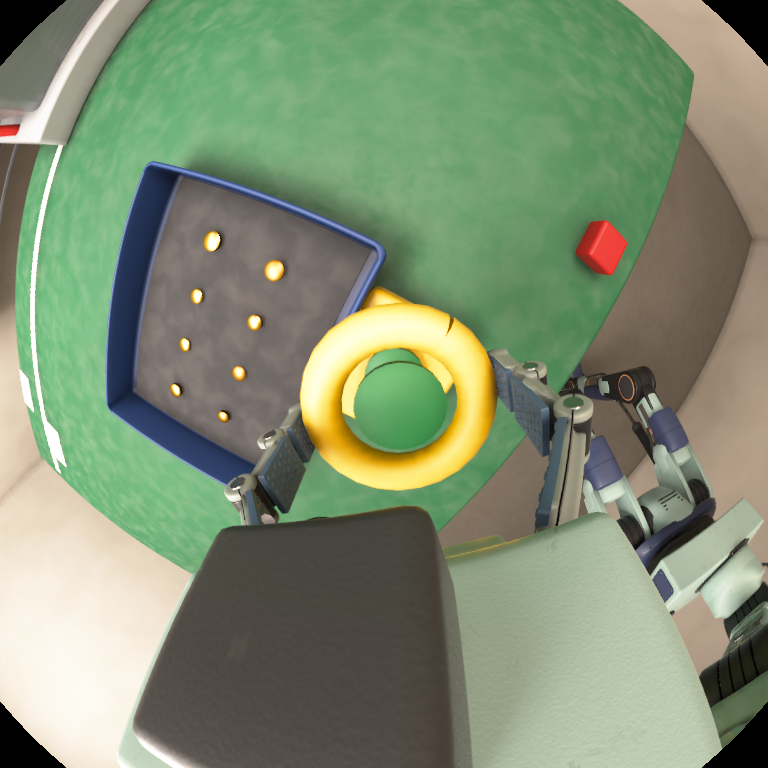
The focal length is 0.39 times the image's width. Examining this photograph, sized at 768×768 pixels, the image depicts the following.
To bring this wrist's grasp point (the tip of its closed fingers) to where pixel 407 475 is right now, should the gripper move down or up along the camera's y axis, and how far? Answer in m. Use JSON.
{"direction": "down", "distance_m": 0.043}

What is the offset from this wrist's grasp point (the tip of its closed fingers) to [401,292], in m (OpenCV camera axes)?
(0.012, -0.123, 0.184)

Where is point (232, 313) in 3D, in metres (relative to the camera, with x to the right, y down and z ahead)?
(-0.204, -0.095, 0.362)

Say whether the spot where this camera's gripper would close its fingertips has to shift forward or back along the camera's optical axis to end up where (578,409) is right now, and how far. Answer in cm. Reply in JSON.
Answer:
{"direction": "back", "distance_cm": 8.0}

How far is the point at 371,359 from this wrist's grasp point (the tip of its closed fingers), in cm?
17.0

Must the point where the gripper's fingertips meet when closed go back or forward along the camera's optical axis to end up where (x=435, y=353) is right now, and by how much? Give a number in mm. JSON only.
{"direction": "back", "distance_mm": 20}

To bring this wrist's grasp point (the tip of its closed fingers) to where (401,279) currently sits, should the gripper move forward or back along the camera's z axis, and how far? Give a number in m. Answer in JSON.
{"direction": "forward", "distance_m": 0.178}

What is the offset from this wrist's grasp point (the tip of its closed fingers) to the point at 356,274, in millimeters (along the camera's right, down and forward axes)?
(-42, -141, 168)

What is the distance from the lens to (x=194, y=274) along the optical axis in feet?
1.113

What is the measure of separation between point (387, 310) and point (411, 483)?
0.100m

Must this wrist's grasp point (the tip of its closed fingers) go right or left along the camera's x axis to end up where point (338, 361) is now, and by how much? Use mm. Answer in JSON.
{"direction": "left", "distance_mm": 32}

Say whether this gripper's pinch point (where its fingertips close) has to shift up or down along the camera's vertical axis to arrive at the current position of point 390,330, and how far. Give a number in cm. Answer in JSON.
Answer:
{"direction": "up", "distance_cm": 3.7}

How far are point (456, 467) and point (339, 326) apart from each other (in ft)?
0.341

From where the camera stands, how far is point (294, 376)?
1.299 feet

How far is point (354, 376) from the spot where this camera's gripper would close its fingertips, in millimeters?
189

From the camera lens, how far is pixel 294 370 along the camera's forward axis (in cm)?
39.2

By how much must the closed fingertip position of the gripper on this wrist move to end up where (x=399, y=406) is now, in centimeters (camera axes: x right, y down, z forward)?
(-0.1, 0.1, -1.2)

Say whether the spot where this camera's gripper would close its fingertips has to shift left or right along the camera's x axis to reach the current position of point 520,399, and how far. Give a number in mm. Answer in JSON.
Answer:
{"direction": "right", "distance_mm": 51}

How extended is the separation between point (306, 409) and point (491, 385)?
10.0 cm

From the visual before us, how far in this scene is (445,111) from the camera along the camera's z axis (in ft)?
0.841
